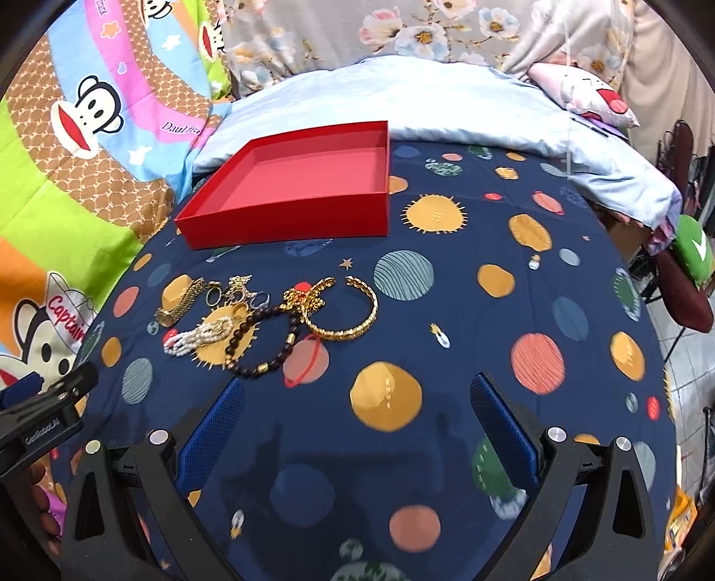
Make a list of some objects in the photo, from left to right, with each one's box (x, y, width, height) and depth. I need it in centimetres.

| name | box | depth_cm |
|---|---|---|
| white pearl bracelet | [164, 316, 70, 41] | 20.1 |
| red box | [176, 122, 213, 127] | 34.6 |
| light blue blanket | [194, 56, 487, 173] | 50.0 |
| dark beaded bracelet | [225, 306, 76, 73] | 22.3 |
| ring | [300, 276, 78, 65] | 20.1 |

